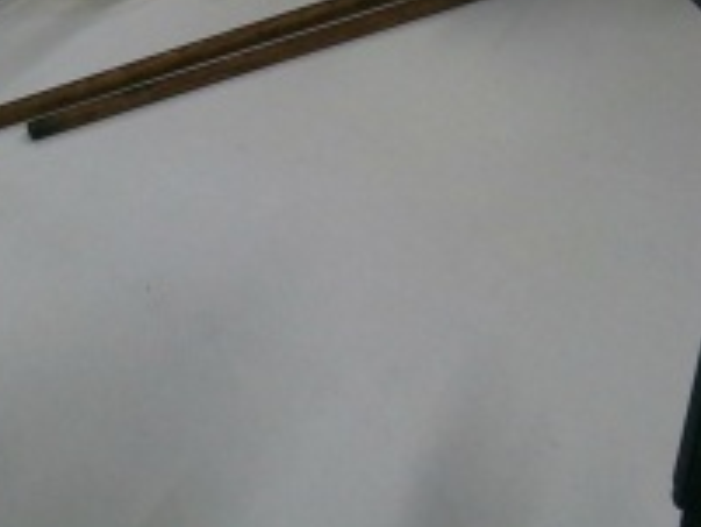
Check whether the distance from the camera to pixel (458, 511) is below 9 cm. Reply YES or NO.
NO
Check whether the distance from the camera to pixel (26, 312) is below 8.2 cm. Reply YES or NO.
NO
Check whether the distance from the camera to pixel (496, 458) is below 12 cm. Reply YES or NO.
NO
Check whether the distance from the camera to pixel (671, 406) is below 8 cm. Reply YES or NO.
NO
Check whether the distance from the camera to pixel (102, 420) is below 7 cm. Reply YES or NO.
NO
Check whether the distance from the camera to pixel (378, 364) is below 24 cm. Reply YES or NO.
YES
